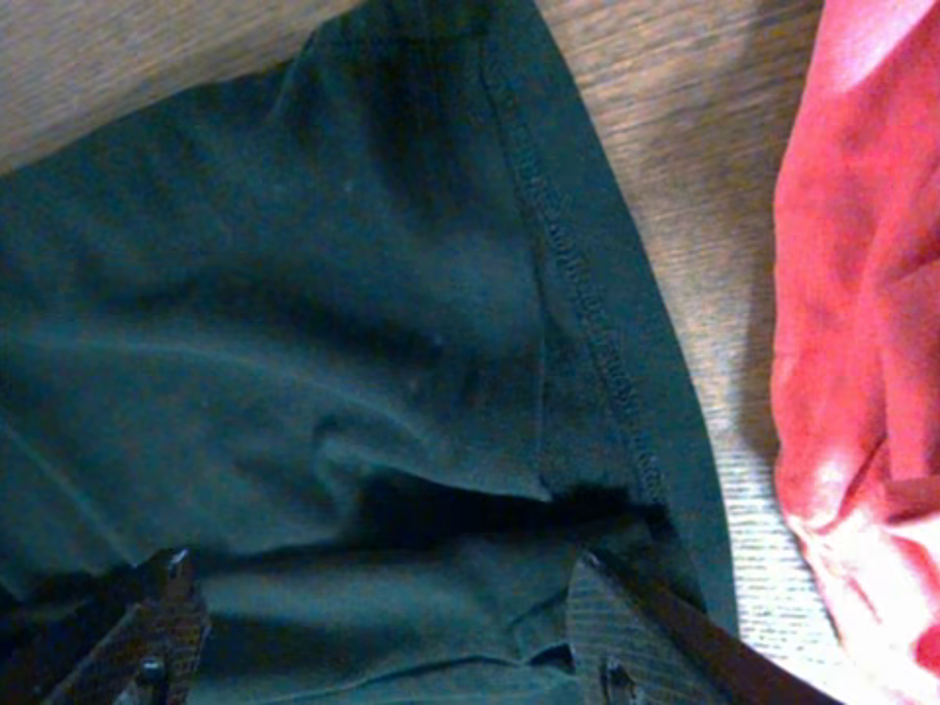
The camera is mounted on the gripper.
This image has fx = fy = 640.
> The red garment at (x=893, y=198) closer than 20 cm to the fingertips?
Yes
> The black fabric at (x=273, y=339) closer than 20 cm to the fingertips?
Yes
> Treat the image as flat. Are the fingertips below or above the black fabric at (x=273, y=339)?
Below
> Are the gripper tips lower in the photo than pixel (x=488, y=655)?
No
